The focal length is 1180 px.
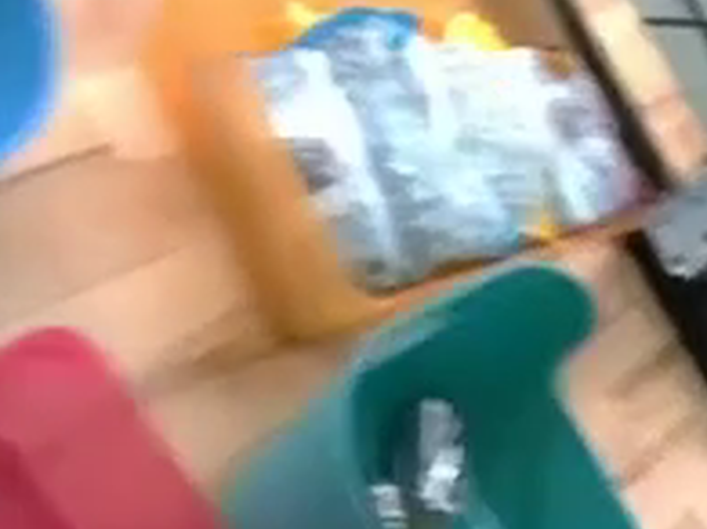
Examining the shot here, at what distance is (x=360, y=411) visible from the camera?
55.4cm

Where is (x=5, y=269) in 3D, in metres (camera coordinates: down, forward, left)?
(0.004, 0.486, 0.135)

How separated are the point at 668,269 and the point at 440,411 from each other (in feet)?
0.887

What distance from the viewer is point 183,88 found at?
55.9 cm

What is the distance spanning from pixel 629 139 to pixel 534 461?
320 mm

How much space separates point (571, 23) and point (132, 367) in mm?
449

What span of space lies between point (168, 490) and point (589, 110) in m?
0.359

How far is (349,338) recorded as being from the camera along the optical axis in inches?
22.28

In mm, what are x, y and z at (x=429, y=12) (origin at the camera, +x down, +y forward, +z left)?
(-141, 691, -46)

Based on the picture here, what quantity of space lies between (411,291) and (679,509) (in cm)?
26.0

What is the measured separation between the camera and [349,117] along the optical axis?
0.551 m

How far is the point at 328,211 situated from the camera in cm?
54.0

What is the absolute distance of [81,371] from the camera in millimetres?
423

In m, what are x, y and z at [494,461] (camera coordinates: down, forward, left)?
(0.098, 0.571, -0.070)

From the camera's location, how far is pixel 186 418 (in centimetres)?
50.5

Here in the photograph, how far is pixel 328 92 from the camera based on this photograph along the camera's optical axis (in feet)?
1.835

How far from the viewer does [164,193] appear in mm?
552
